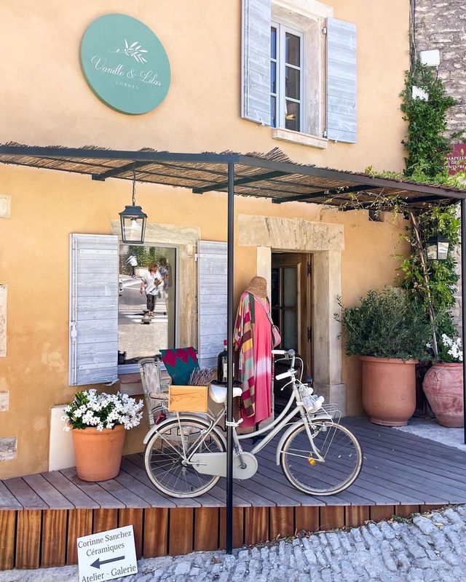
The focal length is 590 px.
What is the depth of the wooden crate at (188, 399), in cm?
442.6
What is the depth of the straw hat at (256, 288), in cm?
595.3
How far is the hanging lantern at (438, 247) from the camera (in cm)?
655.5
